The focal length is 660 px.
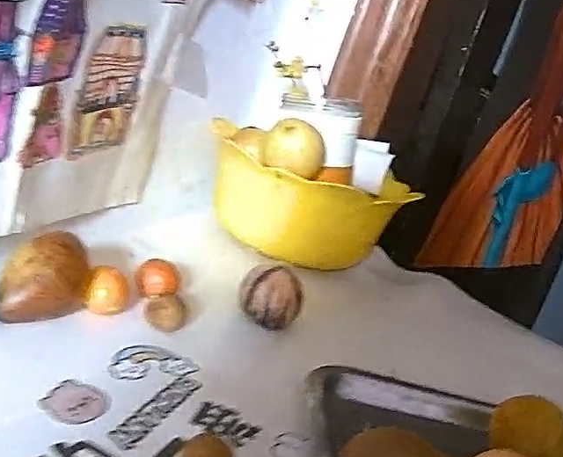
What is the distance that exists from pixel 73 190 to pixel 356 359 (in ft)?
0.816

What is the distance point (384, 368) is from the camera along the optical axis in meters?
0.481

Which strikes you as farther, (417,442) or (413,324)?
(413,324)

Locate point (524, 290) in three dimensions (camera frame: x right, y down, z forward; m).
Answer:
(0.578, 0.140, 1.473)

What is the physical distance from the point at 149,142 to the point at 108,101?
0.090m

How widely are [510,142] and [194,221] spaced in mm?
681

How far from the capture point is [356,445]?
1.002 feet

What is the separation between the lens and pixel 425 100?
891mm

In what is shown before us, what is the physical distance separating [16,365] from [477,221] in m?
0.965

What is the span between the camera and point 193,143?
645 mm

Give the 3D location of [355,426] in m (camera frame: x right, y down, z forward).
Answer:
(0.045, 0.122, 0.386)

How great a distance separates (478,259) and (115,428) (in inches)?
40.40

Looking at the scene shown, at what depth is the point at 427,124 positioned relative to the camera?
0.917 meters

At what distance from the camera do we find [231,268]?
0.576 meters

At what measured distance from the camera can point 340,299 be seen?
584 mm

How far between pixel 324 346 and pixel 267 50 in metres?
0.334

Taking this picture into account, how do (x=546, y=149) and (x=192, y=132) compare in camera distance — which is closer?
(x=192, y=132)

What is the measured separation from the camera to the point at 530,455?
0.351 m

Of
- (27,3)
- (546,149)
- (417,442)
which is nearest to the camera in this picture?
(417,442)

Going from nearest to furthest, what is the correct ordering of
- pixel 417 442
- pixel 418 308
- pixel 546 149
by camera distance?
1. pixel 417 442
2. pixel 418 308
3. pixel 546 149

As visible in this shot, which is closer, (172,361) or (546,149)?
(172,361)

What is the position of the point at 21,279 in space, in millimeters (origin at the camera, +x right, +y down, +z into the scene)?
(-156, 27, 368)

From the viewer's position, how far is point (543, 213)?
1361 mm
